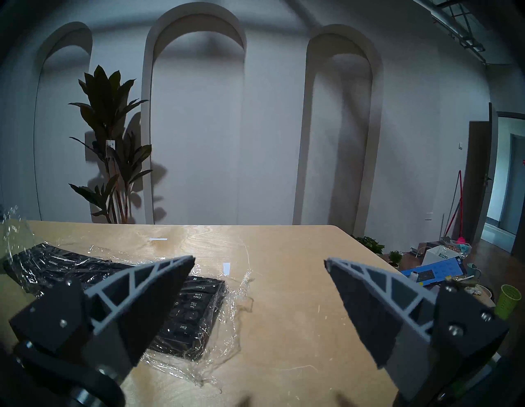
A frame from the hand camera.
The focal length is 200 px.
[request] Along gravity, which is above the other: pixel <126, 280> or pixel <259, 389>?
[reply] pixel <126, 280>
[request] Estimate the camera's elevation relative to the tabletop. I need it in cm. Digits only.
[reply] 22.3
